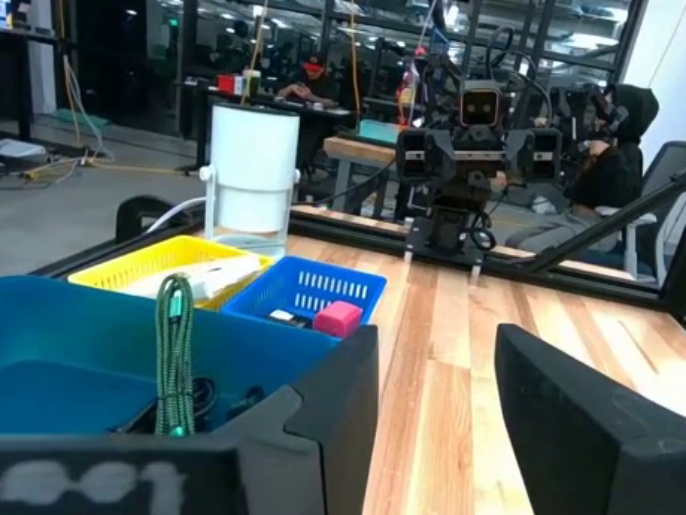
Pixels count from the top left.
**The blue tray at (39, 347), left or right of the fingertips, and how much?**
0.287 m to the left.

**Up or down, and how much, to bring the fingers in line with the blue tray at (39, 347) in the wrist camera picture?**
0.131 m down.

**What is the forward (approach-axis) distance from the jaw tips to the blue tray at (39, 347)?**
Approx. 0.226 m.

